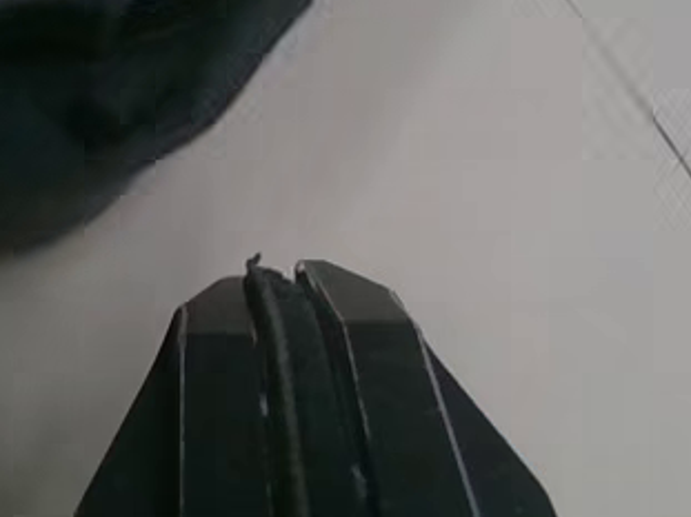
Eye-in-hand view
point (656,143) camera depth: 20.6 cm
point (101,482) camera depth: 6.5 cm
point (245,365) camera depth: 7.2 cm
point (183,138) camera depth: 13.1 cm
